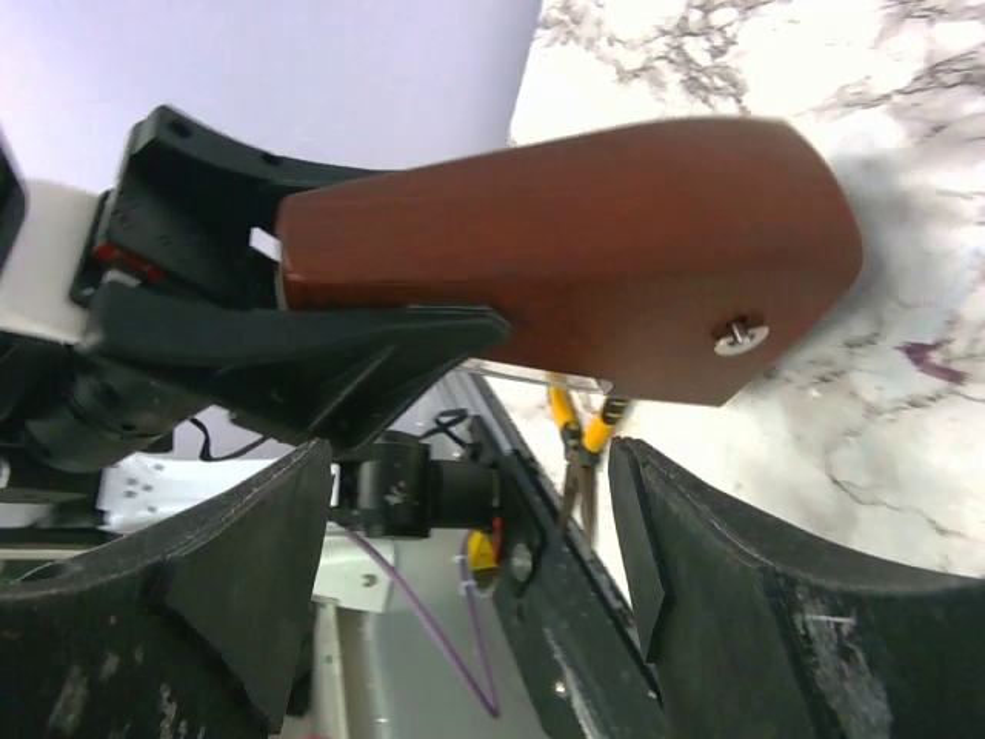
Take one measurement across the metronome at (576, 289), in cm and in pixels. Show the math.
True span ≈ 9.1 cm
Endpoints: (553, 141), (590, 376)
Span in the image = √((590 - 553)² + (376 - 141)²) = 238 px
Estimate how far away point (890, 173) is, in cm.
24.5
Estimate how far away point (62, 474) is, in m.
0.27
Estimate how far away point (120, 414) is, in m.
0.23
